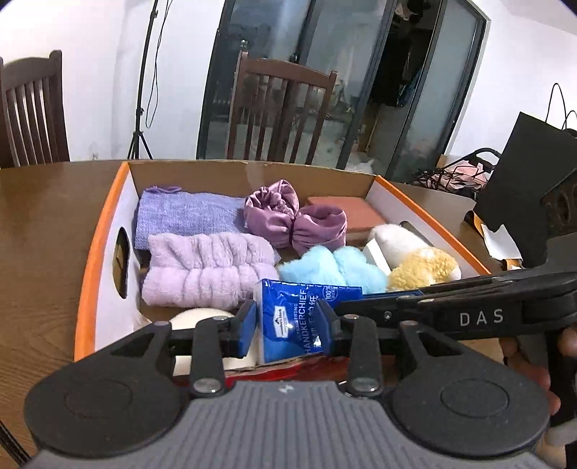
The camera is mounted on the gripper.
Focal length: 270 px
Q: Nearer to camera: the spot at pixel 432,200, or the cardboard box @ 90,260?
[A] the spot at pixel 432,200
[B] the cardboard box @ 90,260
A: B
Q: What's the camera depth reading for the spot at pixel 68,223?
[A] 179 cm
[B] 23 cm
[C] 91 cm
[D] 46 cm
A: B
Q: How far off is the tissue pack @ 289,318 from whoever took this picture?
[A] 10 cm
[B] 21 cm
[C] 15 cm
[D] 29 cm
A: C
Q: distance from the tissue pack @ 289,318 to the spot at pixel 481,122?
[A] 556 cm
[B] 299 cm
[C] 1034 cm
A: B
Q: delta depth the spot at pixel 481,122 vs the spot at pixel 209,301?
[A] 398 cm
[B] 38 cm
[C] 84 cm
[D] 183 cm
A: D
Q: Tell me the distance from the viewpoint to the spot at pixel 239,328.
[A] 10 cm
[B] 87 cm
[C] 21 cm
[D] 43 cm
A: A
Q: Would you say the spot at pixel 362,143 is behind the spot at pixel 272,54, depth-wise, from the camera's view?
[A] Yes
[B] No
A: A
